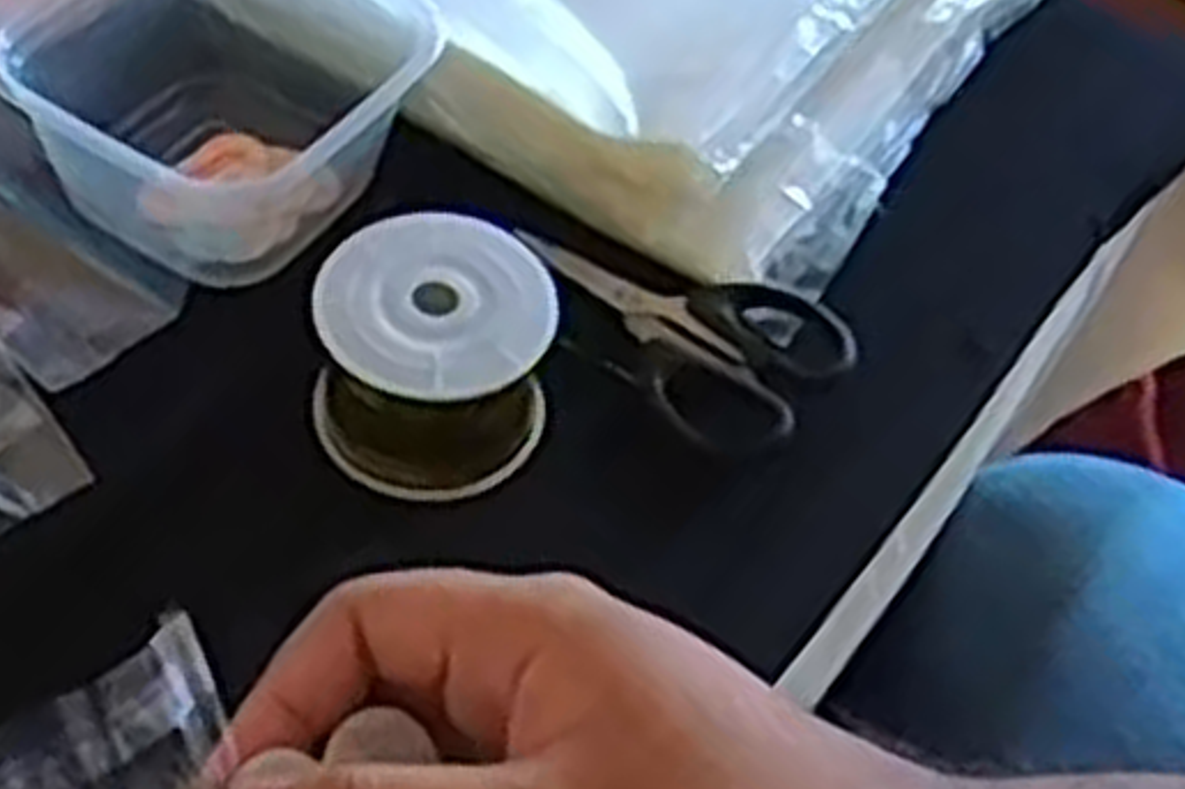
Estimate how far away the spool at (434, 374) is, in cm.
51.0
